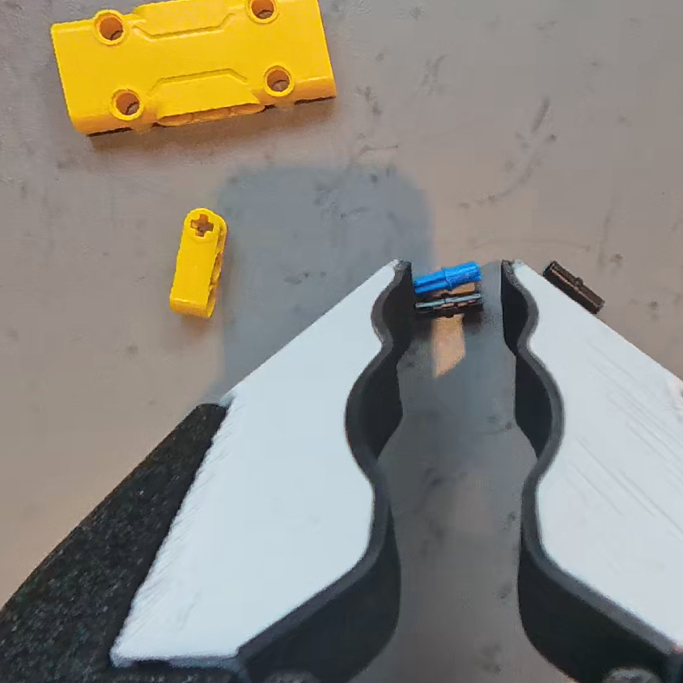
Distance of the point at x=309, y=287 from the lens?
A. 84 mm B. 551 mm C. 157 mm D. 294 mm
=> C
For this image, determine the depth of the point at x=536, y=117.
A. 91 mm B. 151 mm
=> B
The point at x=144, y=595 and the point at x=561, y=307: distance?
A. 78 mm B. 126 mm C. 30 mm D. 48 mm
=> A
Depth estimate for the point at x=646, y=471, please.
A. 77 mm B. 25 mm C. 44 mm
=> A
For my depth test, please say which of the point at x=682, y=348 and the point at x=144, y=595 is the farther object.
A. the point at x=144, y=595 B. the point at x=682, y=348
=> B
